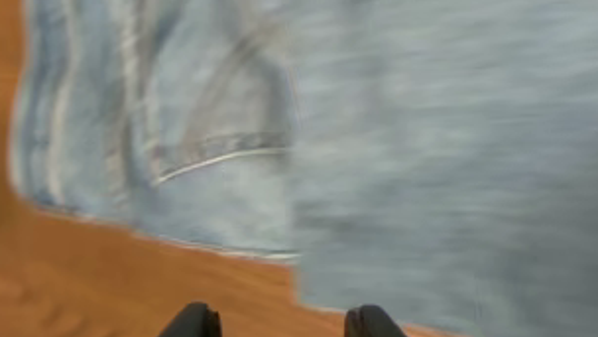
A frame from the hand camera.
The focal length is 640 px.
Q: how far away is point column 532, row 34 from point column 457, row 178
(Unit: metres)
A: 0.067 metres
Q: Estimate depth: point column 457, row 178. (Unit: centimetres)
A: 27.8 centimetres
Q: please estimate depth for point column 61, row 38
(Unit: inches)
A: 16.7 inches
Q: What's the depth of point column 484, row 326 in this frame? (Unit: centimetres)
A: 27.8 centimetres
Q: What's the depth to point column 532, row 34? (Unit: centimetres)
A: 25.4 centimetres
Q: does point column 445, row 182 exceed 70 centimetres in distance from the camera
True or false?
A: false
